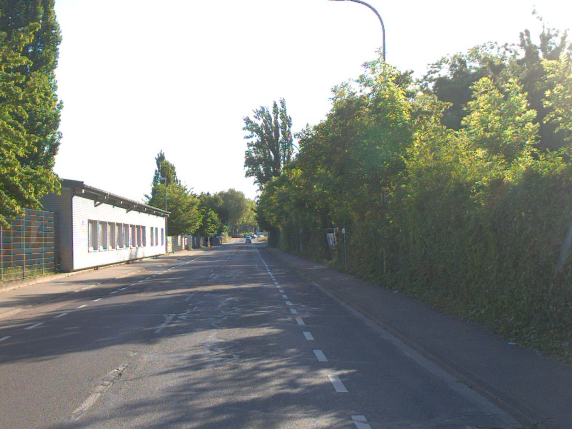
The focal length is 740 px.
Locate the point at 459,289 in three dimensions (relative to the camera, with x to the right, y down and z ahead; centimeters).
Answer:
(364, 152, 1576)

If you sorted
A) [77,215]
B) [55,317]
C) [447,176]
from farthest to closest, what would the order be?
[77,215] → [447,176] → [55,317]

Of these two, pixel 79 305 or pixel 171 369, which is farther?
pixel 79 305

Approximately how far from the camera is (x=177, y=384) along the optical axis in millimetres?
7649

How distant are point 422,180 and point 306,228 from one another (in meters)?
35.7

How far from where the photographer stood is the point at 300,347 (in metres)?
10.3

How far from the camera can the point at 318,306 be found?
1628 centimetres

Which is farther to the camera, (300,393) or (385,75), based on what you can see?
(385,75)

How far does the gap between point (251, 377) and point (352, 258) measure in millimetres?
23187

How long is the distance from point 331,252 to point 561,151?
34120 millimetres

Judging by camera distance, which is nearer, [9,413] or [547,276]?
[9,413]

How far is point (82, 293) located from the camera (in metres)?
21.5

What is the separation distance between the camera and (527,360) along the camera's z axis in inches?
360

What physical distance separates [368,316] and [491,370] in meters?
6.00

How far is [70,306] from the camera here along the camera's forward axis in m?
17.1

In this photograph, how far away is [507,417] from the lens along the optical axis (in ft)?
21.7

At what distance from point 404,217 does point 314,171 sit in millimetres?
13907

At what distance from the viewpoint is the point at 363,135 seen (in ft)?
75.9

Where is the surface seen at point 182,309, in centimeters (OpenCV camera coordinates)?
(-216, 189, 1541)

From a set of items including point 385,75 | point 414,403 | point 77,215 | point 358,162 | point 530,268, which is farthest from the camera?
point 77,215

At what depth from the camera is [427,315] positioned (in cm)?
1399

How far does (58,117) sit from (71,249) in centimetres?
604

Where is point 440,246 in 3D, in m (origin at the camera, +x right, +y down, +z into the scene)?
(3.45, 0.69, 16.76)
